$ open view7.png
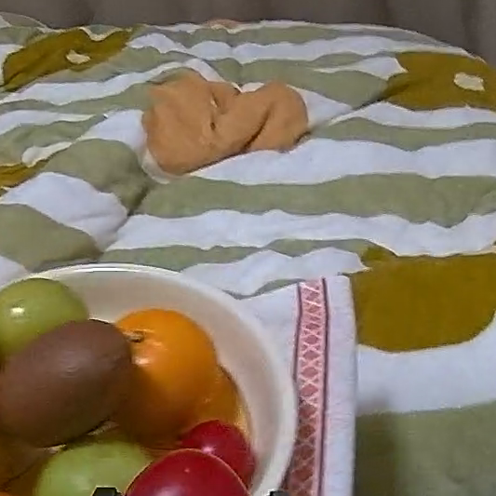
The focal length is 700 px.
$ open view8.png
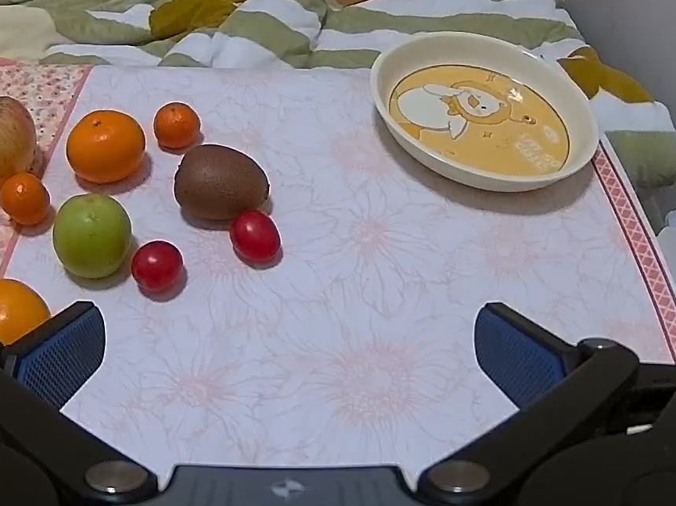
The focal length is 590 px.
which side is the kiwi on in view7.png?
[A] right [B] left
[B]
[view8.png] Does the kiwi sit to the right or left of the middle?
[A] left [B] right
[A]
